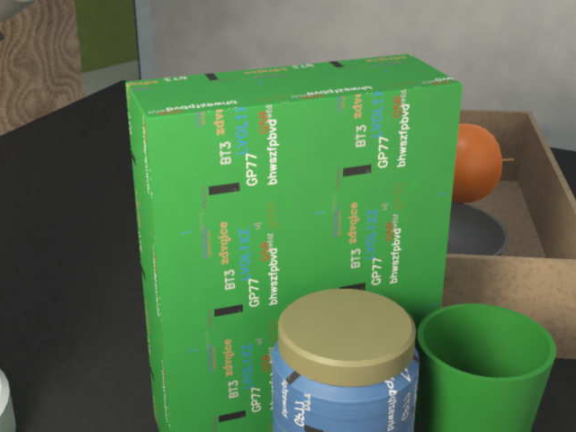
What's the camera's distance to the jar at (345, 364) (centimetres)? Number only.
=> 38.6
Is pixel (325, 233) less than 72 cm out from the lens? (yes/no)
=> yes
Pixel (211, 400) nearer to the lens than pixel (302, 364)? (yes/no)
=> no
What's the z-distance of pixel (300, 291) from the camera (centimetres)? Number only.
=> 44.9
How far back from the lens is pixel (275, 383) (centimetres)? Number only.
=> 41.8
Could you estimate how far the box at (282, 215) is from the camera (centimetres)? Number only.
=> 42.5
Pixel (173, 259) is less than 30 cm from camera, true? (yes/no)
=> no
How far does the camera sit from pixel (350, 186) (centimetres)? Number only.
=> 43.1
